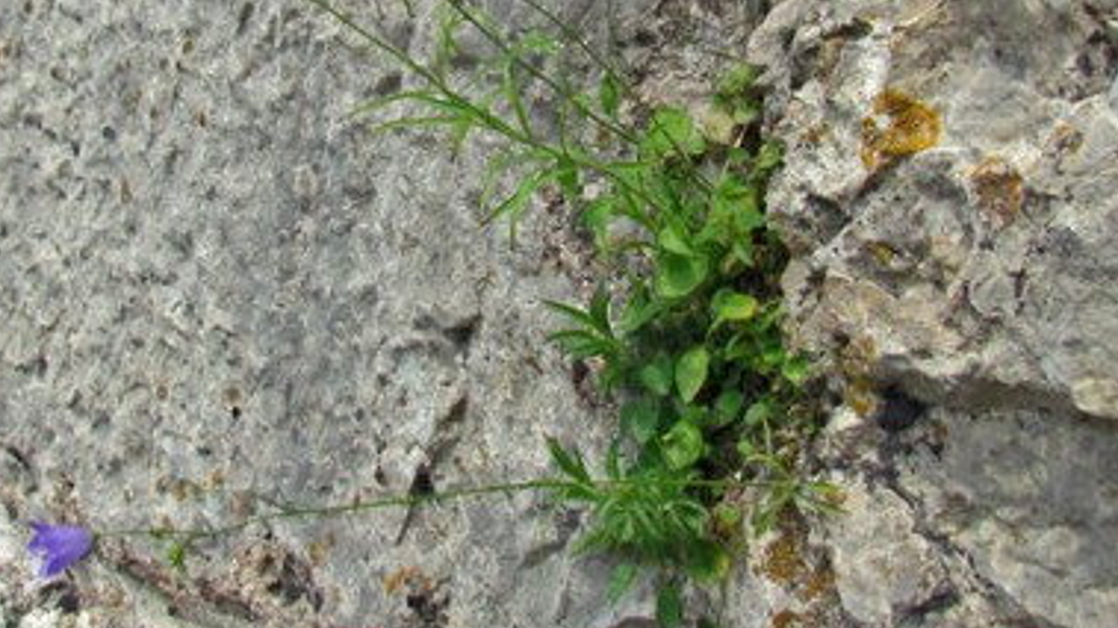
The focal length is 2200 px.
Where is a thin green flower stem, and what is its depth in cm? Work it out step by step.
Position in the image: (328, 511)
Edge pixels: (98, 535), (564, 482)
Apparent span = √((564 − 98)² + (535 − 482)²) = 469 px
Actual span ≈ 14.4 cm
Distance from the camera = focal length × actual span ÷ apparent span = 2200 × 14.4 ÷ 469 = 67.5 cm
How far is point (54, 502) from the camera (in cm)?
80.7
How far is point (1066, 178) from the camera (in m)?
0.497
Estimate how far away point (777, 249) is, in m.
0.568
